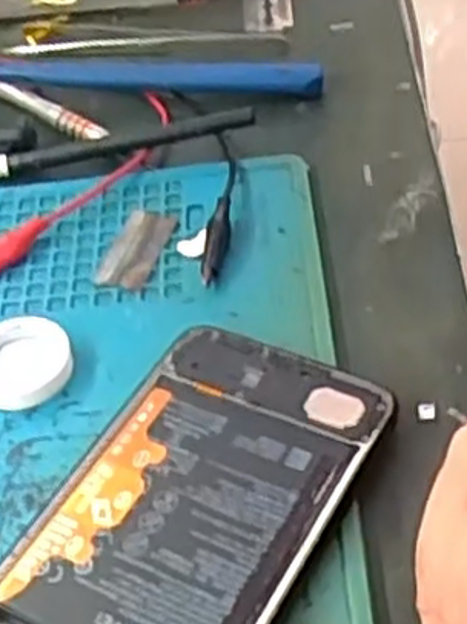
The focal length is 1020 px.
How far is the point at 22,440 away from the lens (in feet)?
1.011

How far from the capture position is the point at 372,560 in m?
0.266

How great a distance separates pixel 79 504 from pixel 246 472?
0.152ft

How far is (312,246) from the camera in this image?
35.3cm

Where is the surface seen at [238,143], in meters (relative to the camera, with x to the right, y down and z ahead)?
(0.002, -0.064, 0.390)

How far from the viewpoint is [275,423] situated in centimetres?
28.9

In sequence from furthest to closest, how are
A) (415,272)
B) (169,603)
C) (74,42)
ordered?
(74,42) → (415,272) → (169,603)

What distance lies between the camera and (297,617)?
25.7 cm

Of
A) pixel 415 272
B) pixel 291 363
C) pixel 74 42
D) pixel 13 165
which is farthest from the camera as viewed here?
pixel 74 42

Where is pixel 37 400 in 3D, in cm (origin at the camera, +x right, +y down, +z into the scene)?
(-6.0, 2.7, 31.7)

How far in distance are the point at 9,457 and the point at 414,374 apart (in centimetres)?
12.4

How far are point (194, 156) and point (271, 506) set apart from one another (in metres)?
0.169

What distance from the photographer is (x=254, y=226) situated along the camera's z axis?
363 millimetres

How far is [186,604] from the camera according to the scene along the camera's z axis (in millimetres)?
255

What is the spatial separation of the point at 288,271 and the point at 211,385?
0.060 meters

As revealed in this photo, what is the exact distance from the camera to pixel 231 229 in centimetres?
35.9

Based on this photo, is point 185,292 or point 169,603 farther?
point 185,292

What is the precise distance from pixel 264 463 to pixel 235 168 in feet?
0.465

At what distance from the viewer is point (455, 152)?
5.051 ft

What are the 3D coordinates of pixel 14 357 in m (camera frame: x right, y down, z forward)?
(-0.070, 0.014, 0.328)

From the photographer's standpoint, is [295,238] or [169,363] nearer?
[169,363]

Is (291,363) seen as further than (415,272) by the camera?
No

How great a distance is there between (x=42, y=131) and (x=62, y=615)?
225 mm
